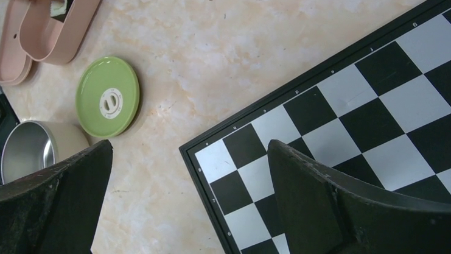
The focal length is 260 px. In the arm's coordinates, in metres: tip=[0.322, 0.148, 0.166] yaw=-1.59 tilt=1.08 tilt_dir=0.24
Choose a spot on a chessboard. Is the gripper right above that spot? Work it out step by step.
Chessboard: pixel (362, 114)
Where the gripper would land: (246, 147)
Error right in the image: about 0.103 m
Error up in the image: about 0.029 m
Image right, in the arm's axes = (cos(yaw), sin(yaw)) = (cos(-1.59), sin(-1.59)) = (-0.019, -1.000)
Image up, in the arm's axes = (-sin(yaw), cos(yaw)) = (1.000, -0.019)
Move = error right * image right + error up * image up = 0.103 * (-0.019, -1.000) + 0.029 * (1.000, -0.019) = (0.027, -0.104) m
Goal = tip + move = (0.322, 0.148) + (0.027, -0.104) = (0.349, 0.044) m
Distance to move = sqrt(0.027^2 + (-0.104)^2) = 0.107 m
Lined up (within 0.02 m)? 0.107 >= 0.02, so no
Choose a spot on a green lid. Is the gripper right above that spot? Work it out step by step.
Green lid: pixel (108, 91)
Where the gripper would land: (246, 147)
Error right in the image: about -0.200 m
Error up in the image: about 0.079 m
Image right, in the arm's axes = (cos(yaw), sin(yaw)) = (cos(-1.59), sin(-1.59)) = (-0.019, -1.000)
Image up, in the arm's axes = (-sin(yaw), cos(yaw)) = (1.000, -0.019)
Move = error right * image right + error up * image up = -0.200 * (-0.019, -1.000) + 0.079 * (1.000, -0.019) = (0.083, 0.198) m
Goal = tip + move = (0.322, 0.148) + (0.083, 0.198) = (0.405, 0.346) m
Distance to move = sqrt(0.083^2 + 0.198^2) = 0.215 m
Lined up (within 0.02 m)? 0.215 >= 0.02, so no
